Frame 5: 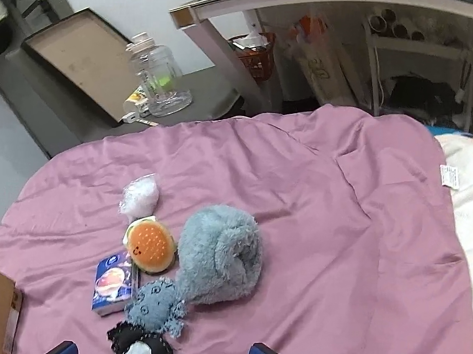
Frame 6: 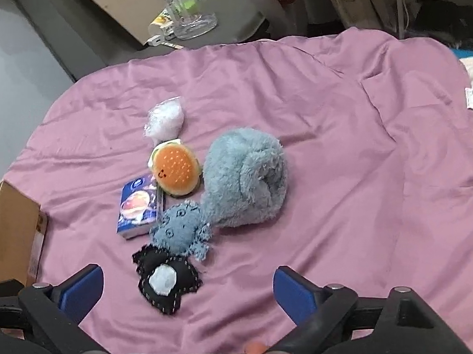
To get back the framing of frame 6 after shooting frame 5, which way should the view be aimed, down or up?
Down.
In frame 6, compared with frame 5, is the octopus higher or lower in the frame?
Higher.
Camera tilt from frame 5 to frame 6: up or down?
Down.
